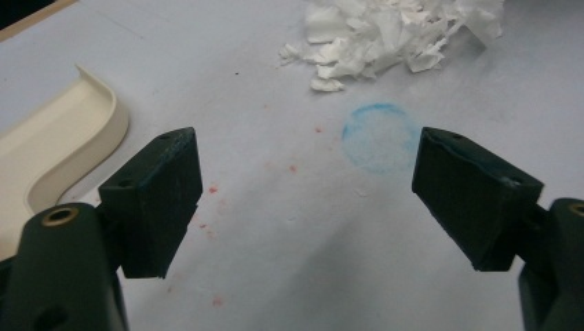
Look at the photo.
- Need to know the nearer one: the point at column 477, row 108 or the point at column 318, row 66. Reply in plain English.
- Comparing how far the point at column 477, row 108 and the point at column 318, row 66 are from the camera, the nearer is the point at column 477, row 108.
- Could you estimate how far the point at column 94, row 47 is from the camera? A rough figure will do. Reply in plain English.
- The range from the camera to the point at column 94, row 47 is 278 millimeters.
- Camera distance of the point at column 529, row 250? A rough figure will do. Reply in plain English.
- Relative to the camera, the point at column 529, row 250 sits at a depth of 70 millimeters.
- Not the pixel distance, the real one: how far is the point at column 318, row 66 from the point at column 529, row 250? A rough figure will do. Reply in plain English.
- The straight-line distance between the point at column 318, row 66 and the point at column 529, row 250 is 167 millimeters.
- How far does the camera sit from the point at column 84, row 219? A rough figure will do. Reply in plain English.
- The distance from the camera to the point at column 84, row 219 is 68 millimeters.
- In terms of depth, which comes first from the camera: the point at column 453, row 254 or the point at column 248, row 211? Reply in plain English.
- Out of the point at column 453, row 254 and the point at column 248, row 211, closest to the camera is the point at column 453, row 254.
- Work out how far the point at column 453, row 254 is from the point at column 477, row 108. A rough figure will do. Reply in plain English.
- The 3D distance between the point at column 453, row 254 and the point at column 477, row 108 comes to 88 millimeters.
